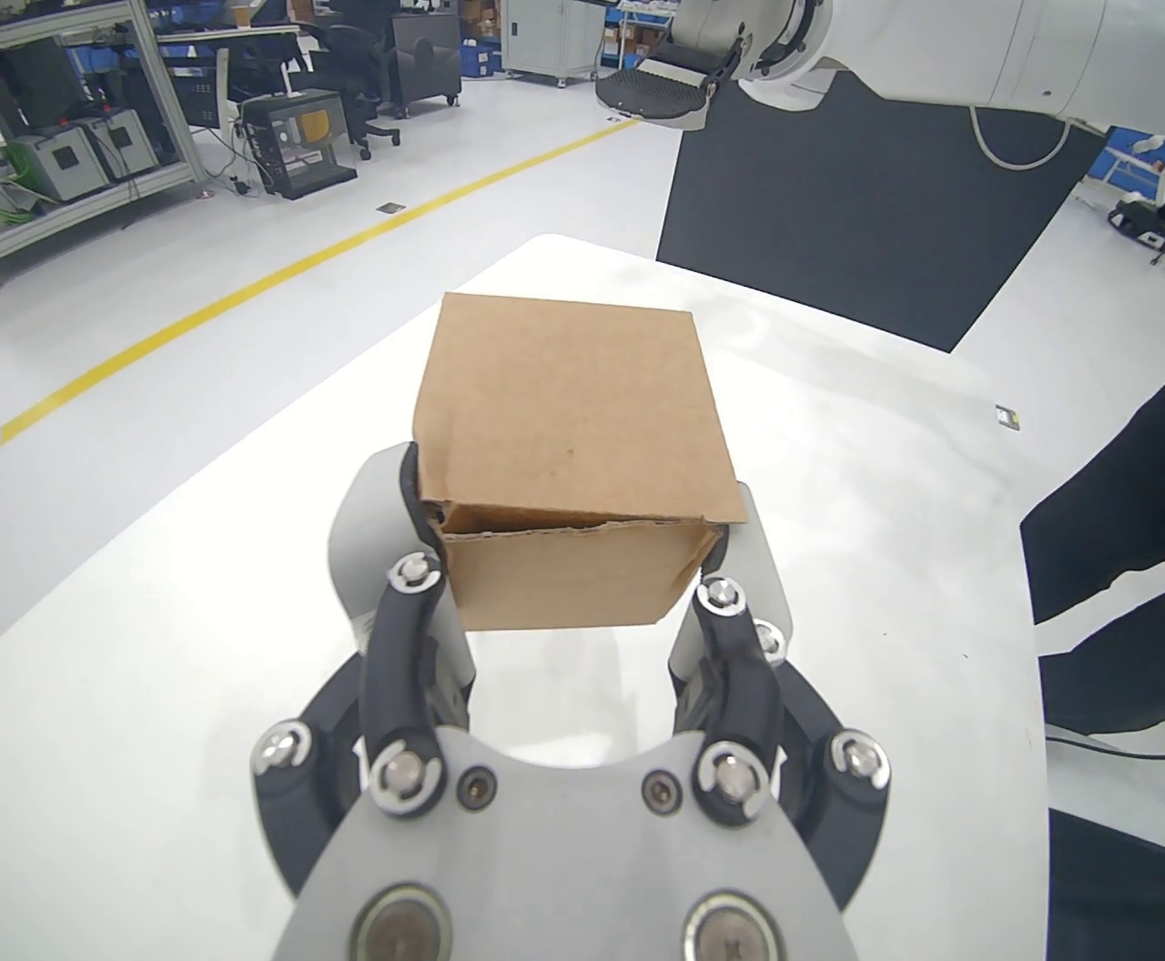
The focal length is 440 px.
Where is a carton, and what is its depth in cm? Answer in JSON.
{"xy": [571, 428], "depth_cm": 11.1}
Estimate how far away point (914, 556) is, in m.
0.32
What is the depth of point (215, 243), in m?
1.93
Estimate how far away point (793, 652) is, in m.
0.27
